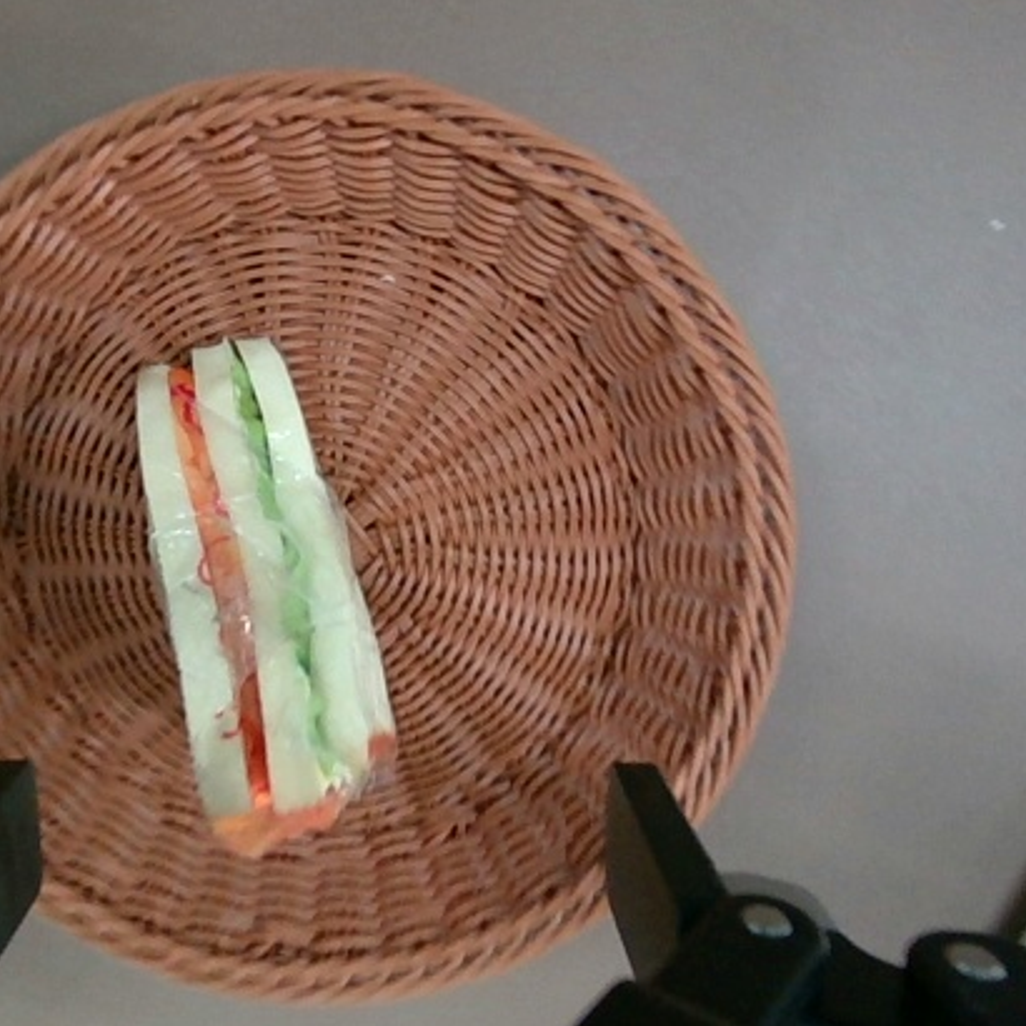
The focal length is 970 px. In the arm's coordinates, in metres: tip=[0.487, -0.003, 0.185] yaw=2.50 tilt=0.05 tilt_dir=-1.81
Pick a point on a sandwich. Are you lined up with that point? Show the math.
Sandwich: at (253, 606)
Spot straight below the gripper: (361, 618)
Error right in the picture ≈ -0.028 m
Error up in the picture ≈ 0.004 m
Picture right, in the arm's axes = (cos(yaw), sin(yaw)) = (cos(2.50), sin(2.50)) = (-0.801, 0.598)
Picture up, in the arm's axes = (-sin(yaw), cos(yaw)) = (-0.598, -0.801)
Move = error right × picture right + error up × picture up = -0.028 × (-0.801, 0.598) + 0.004 × (-0.598, -0.801) = (0.020, -0.020) m
Goal = tip + move = (0.487, -0.003) + (0.020, -0.020) = (0.507, -0.023) m
Length of the move = √(0.020² + (-0.020)²) = 0.028 m
Lined up (within 0.02 m)? 0.028 ≥ 0.02, so no
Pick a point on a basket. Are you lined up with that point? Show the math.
Basket: at (596, 356)
Spot straight below the gripper: (361, 618)
Error right in the picture ≈ 0.075 m
Error up in the picture ≈ 0.068 m
Picture right, in the arm's axes = (cos(yaw), sin(yaw)) = (cos(2.50), sin(2.50)) = (-0.801, 0.598)
Picture up, in the arm's axes = (-sin(yaw), cos(yaw)) = (-0.598, -0.801)
Move = error right × picture right + error up × picture up = 0.075 × (-0.801, 0.598) + 0.068 × (-0.598, -0.801) = (-0.101, -0.010) m
Goal = tip + move = (0.487, -0.003) + (-0.101, -0.010) = (0.386, -0.013) m
Length of the move = √((-0.101)² + (-0.010)²) = 0.101 m
Lined up (within 0.02 m)? 0.101 ≥ 0.02, so no
